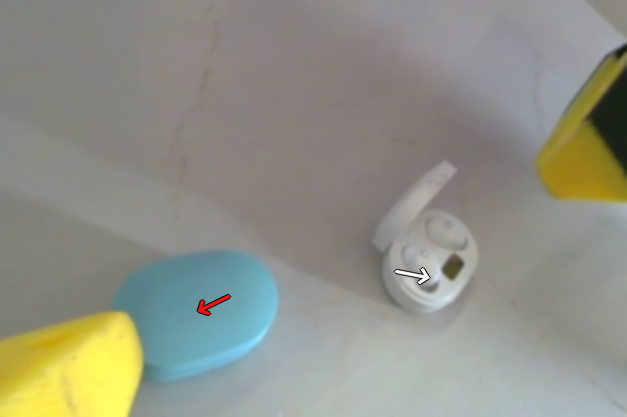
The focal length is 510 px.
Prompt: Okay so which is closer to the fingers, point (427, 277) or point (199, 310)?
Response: Point (199, 310)

